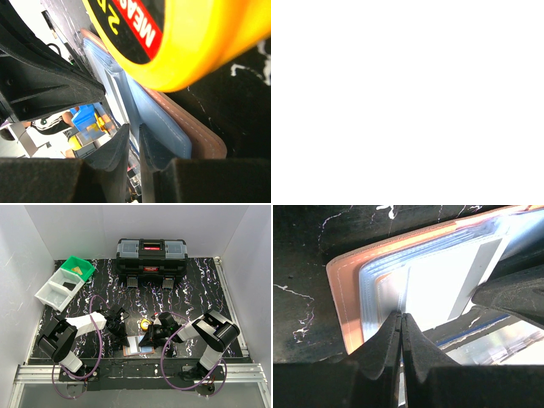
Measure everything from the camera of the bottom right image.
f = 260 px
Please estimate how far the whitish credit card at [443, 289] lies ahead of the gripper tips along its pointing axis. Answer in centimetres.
1.0 centimetres from the fingertips.
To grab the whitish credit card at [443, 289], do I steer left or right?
Right for the whitish credit card at [443, 289].
